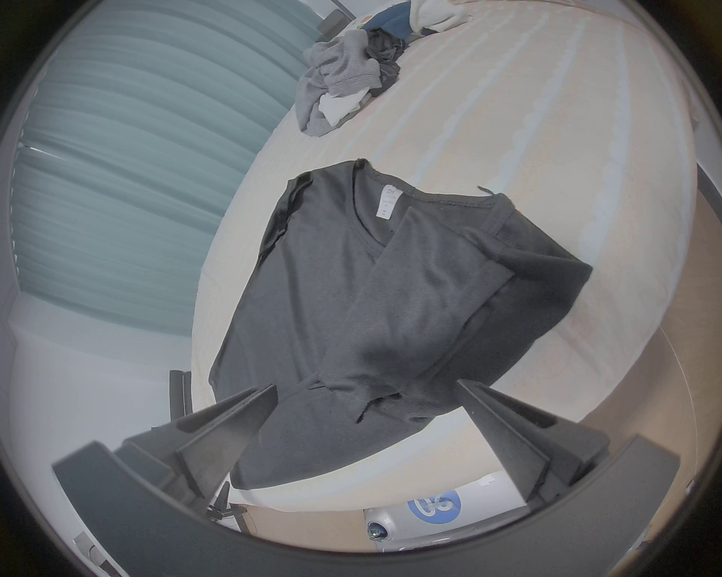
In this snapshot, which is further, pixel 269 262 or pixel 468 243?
pixel 269 262

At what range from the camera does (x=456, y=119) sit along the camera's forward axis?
0.495ft

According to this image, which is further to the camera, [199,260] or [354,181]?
[199,260]

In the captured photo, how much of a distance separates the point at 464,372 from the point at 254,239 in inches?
19.30

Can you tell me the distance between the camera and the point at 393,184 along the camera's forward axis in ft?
0.57

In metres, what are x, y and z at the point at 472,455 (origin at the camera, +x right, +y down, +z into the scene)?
(0.072, 0.107, 0.090)

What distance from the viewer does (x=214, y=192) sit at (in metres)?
1.16

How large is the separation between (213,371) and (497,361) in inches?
22.77

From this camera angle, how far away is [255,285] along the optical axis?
13.56 inches

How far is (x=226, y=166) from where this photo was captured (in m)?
1.08

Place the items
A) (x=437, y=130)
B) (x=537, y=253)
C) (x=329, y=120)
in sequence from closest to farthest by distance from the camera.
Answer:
1. (x=537, y=253)
2. (x=437, y=130)
3. (x=329, y=120)

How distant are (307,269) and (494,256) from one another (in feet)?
0.66

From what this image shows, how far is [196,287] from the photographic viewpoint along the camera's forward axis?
5.207 feet

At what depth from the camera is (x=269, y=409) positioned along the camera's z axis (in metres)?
0.08

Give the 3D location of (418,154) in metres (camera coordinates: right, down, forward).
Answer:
(0.060, -0.139, 0.173)

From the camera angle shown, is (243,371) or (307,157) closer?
(243,371)

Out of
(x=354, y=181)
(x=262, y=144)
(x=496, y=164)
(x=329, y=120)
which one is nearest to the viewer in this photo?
(x=496, y=164)

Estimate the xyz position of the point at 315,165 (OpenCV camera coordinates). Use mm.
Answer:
(-83, -226, 318)

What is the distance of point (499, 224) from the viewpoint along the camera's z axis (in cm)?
10.6

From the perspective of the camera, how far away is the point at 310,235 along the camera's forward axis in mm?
255

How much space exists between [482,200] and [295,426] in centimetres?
28.3

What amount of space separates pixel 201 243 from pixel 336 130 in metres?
1.67

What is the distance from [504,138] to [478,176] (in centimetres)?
4.9
